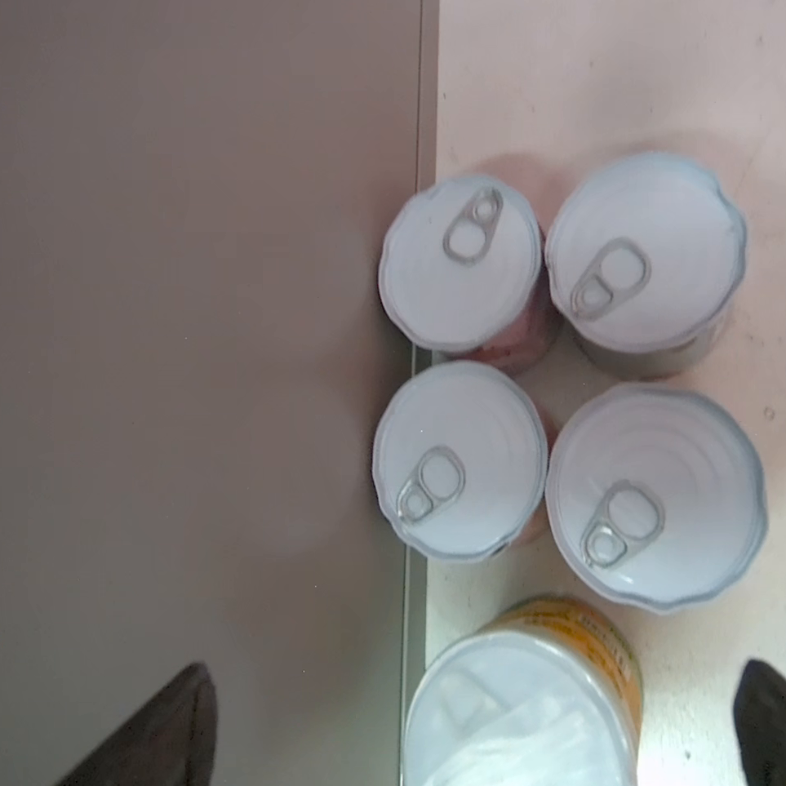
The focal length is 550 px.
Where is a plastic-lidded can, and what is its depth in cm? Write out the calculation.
Position in the image: (522, 720)
Endpoints: (405, 734), (638, 734)
Apparent size = 638 - 405 = 233 px
True size ~ 7.4 cm
Distance = focal length * true size / apparent size = 550 * 7.4 / 233 = 17.5 cm
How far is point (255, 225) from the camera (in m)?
0.18
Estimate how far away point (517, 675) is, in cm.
17.0
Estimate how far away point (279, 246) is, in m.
0.19
